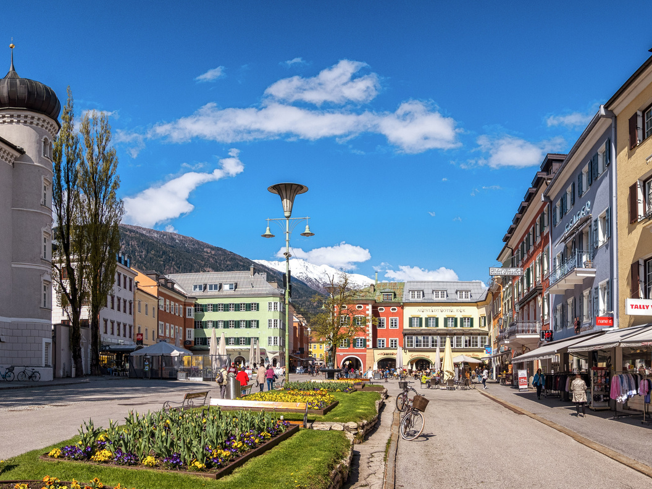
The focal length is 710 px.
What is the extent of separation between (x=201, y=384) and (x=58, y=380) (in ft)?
29.8

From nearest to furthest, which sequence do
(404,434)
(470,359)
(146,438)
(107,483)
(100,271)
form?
1. (107,483)
2. (146,438)
3. (404,434)
4. (100,271)
5. (470,359)

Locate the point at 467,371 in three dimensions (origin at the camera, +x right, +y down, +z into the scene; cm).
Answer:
(1074, 995, 5744)

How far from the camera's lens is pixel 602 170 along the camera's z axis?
31.5 metres

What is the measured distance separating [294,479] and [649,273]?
2038 cm

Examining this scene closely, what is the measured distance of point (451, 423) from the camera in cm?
2152

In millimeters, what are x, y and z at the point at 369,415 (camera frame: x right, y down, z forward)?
(1086, 4477, 18896)

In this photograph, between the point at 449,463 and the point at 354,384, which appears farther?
the point at 354,384

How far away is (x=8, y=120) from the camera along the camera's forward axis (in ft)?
138

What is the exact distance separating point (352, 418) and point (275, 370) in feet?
97.3

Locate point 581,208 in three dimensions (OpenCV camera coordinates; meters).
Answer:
(11.60, -1.63, 35.32)

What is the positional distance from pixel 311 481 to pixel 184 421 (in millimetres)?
3477

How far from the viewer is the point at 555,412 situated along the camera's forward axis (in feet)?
87.8

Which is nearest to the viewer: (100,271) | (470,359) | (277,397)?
(277,397)

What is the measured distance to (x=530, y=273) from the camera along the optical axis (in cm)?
5322

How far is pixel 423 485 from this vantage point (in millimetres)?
10846

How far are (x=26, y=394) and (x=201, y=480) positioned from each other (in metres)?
24.0

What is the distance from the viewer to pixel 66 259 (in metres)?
46.2

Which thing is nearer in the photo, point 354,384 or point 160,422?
point 160,422

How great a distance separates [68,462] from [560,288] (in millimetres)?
32652

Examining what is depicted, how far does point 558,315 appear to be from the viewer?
42255mm

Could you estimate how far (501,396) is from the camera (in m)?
39.6

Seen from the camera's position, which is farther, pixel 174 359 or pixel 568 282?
pixel 174 359
